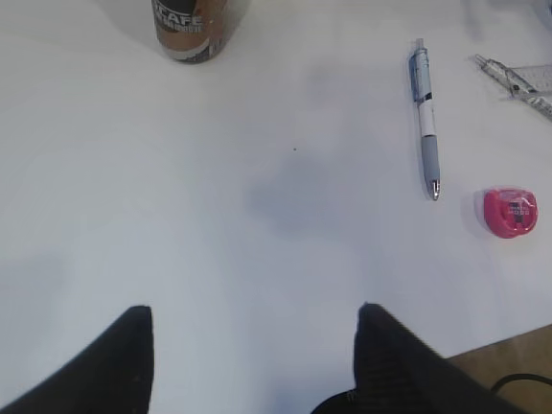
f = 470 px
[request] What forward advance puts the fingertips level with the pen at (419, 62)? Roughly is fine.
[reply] 13 inches
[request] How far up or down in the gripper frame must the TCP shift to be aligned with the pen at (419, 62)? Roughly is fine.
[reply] 2 inches up
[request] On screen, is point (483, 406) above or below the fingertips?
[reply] below
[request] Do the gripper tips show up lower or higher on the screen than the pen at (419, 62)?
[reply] lower
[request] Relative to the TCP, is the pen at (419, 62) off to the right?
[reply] yes
